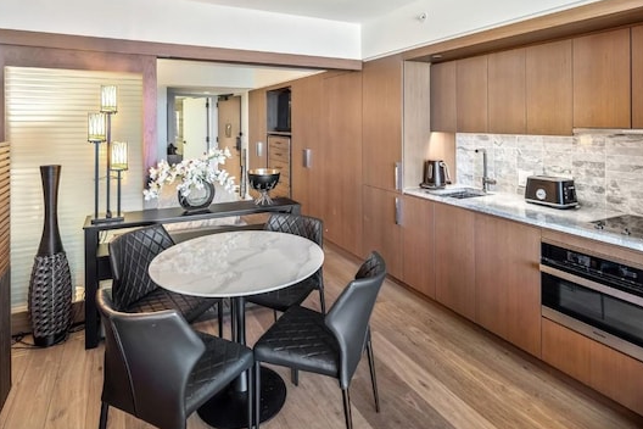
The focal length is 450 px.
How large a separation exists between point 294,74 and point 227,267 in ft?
14.1

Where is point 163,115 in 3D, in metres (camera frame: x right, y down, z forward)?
(-2.57, -1.61, 7.31)

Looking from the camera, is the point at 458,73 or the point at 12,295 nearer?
the point at 12,295

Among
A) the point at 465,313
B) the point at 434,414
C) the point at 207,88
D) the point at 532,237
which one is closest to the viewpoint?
the point at 434,414

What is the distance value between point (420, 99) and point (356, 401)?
2721mm

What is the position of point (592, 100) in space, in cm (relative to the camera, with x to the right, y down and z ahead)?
(160, -67, 280)

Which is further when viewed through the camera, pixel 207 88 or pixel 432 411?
pixel 207 88

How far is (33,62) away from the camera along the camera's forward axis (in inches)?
122

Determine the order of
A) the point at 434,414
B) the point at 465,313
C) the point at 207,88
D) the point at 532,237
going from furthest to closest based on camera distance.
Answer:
1. the point at 207,88
2. the point at 465,313
3. the point at 532,237
4. the point at 434,414

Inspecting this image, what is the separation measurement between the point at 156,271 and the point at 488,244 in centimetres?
218

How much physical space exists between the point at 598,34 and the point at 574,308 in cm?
159

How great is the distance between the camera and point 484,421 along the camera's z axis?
7.50 ft

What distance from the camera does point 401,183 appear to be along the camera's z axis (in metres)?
4.10

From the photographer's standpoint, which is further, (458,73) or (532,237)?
(458,73)

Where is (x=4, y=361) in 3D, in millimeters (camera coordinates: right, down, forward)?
(-1421, 657, 1938)

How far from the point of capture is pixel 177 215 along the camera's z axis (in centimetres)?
313

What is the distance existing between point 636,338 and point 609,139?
1.36 metres

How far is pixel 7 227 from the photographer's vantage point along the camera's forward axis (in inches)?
79.8

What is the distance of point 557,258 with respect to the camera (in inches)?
104

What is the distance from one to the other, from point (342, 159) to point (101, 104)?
2657mm

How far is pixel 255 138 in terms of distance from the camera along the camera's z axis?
762 cm

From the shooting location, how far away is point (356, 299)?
1.85 metres

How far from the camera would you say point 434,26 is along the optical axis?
3585 mm
